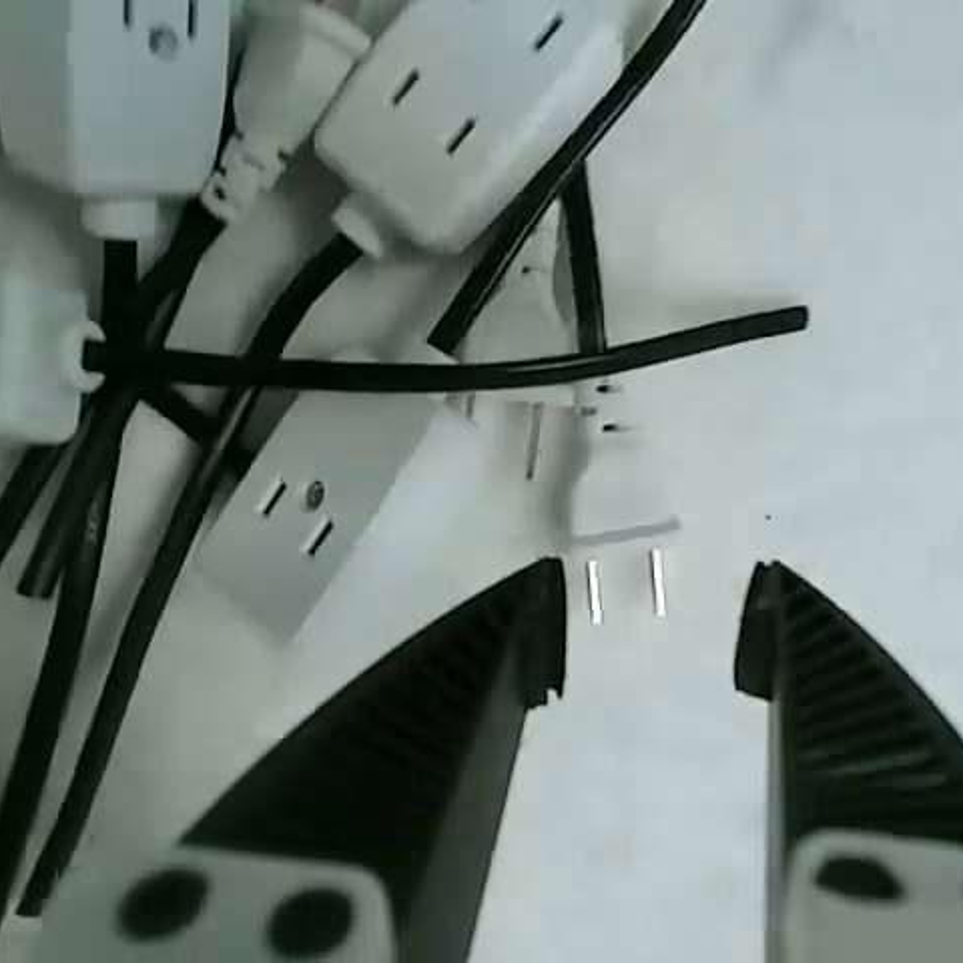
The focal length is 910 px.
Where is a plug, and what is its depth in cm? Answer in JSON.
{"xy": [468, 91], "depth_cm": 14.9}
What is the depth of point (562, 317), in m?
0.175
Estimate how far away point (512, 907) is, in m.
0.191
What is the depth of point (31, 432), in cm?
14.8
